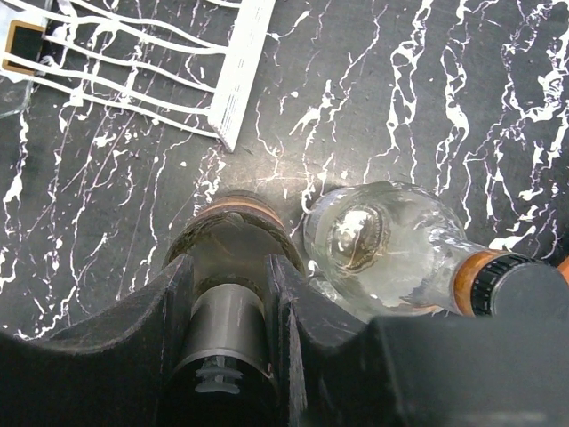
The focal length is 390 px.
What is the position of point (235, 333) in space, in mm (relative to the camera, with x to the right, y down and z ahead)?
(-14, 35, 111)

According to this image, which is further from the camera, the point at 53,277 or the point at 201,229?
the point at 53,277

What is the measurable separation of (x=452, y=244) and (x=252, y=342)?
109mm

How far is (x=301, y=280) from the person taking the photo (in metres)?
0.112

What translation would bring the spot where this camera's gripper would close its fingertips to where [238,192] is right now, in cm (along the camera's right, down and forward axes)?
(-2.4, -3.9, 22.3)

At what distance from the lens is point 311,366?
6.1cm

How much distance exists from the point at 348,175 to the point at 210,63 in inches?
6.75

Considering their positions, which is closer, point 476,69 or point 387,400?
point 387,400

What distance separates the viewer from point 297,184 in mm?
377

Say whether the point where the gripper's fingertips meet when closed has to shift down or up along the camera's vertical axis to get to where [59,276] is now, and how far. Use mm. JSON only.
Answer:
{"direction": "down", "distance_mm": 43}

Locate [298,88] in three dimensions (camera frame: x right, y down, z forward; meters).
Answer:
(0.012, -0.120, 0.373)

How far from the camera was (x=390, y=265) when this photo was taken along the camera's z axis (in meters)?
0.206

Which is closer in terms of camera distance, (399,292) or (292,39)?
(399,292)

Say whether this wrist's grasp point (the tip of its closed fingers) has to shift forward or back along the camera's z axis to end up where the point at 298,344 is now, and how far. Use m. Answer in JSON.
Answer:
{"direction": "back", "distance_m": 0.074}

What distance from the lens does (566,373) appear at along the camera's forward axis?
1.31 inches

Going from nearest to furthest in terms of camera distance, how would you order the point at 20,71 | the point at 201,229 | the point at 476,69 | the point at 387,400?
the point at 387,400, the point at 201,229, the point at 20,71, the point at 476,69

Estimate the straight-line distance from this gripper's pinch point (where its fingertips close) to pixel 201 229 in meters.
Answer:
0.047

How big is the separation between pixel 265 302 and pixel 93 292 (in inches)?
11.71

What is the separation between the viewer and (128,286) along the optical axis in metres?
0.369

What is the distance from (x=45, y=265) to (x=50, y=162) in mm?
102

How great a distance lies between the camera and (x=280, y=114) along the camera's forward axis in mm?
373

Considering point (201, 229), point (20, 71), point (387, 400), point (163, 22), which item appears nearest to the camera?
point (387, 400)

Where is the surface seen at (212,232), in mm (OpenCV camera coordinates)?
(-35, 9, 183)

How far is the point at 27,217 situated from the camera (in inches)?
14.10

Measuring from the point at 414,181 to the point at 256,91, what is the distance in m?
0.176

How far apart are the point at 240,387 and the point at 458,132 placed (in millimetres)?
364

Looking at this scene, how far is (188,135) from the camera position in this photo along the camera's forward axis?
36.7 cm
